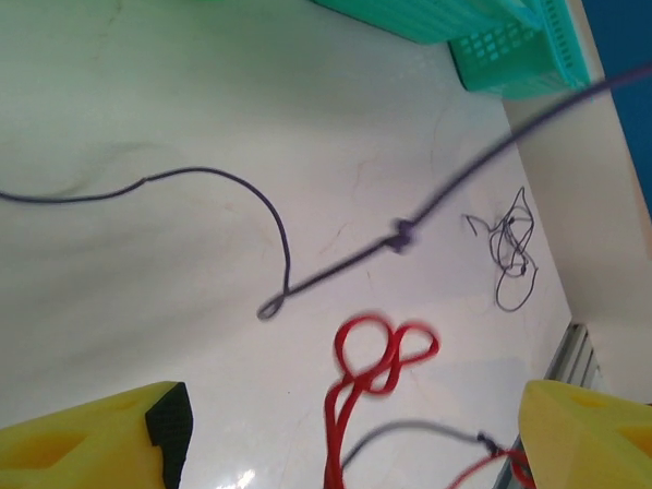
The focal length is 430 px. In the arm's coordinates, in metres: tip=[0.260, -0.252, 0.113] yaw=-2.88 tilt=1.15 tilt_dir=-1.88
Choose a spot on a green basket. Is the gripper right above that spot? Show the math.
Green basket: pixel (423, 11)
Where the gripper would land: (143, 417)
Gap right in the picture ≈ 0.134 m
Gap up in the picture ≈ 0.293 m
Picture right, in the arm's axes = (cos(yaw), sin(yaw)) = (cos(-2.88), sin(-2.88)) = (-0.966, -0.259)
Picture up, in the arm's axes = (-sin(yaw), cos(yaw)) = (0.259, -0.966)
Move = gap right × picture right + gap up × picture up = 0.134 × (-0.966, -0.259) + 0.293 × (0.259, -0.966) = (-0.054, -0.318) m
Goal = tip + move = (0.260, -0.252) + (-0.054, -0.318) = (0.206, -0.570) m
Distance to move = √((-0.054)² + (-0.318)²) = 0.323 m
Lined up (within 0.02 m)? 0.323 ≥ 0.02, so no
